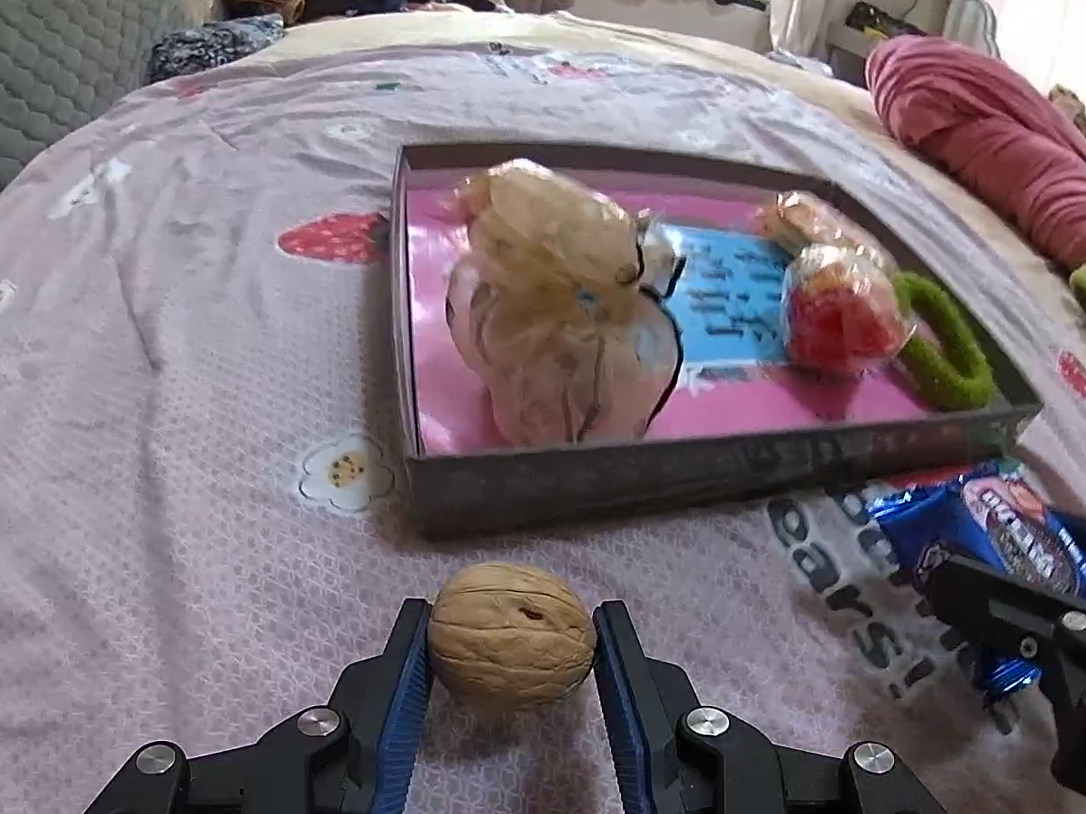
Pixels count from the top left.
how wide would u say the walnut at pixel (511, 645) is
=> 3.3 centimeters
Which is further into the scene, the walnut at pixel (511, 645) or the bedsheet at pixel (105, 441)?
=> the bedsheet
